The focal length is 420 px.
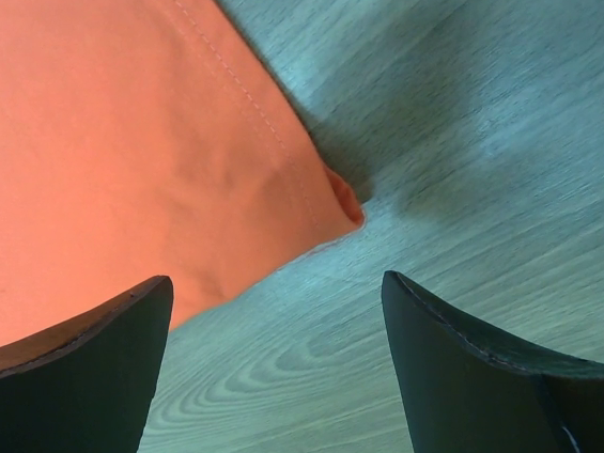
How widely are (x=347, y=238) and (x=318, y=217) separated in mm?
17

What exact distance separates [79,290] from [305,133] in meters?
0.171

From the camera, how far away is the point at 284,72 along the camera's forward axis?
0.160 m

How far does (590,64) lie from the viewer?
0.440 ft

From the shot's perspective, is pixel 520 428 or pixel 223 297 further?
pixel 223 297

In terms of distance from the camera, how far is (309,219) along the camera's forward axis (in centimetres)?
18.3

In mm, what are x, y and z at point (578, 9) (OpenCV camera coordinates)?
(84, -66, 129)

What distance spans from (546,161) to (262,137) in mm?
106

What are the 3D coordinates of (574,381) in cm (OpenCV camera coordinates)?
(3.2, 1.8, 5.0)

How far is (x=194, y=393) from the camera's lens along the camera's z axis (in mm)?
263

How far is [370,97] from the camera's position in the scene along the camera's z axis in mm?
156

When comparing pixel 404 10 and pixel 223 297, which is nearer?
pixel 404 10

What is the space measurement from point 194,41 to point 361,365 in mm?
169

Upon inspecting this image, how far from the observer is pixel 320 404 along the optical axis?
0.237 meters

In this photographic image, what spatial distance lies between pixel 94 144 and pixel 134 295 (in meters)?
0.109

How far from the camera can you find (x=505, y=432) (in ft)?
0.215

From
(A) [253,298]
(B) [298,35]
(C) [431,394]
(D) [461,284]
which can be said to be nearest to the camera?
(C) [431,394]

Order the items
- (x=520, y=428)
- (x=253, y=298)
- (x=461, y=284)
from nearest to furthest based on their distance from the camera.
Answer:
(x=520, y=428) → (x=461, y=284) → (x=253, y=298)

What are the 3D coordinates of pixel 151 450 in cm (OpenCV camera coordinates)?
(-11.2, 16.7, 30.8)

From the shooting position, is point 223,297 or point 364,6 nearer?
point 364,6

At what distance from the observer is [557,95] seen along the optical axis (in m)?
0.140

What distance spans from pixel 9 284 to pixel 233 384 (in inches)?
6.18

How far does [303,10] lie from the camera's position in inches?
5.84
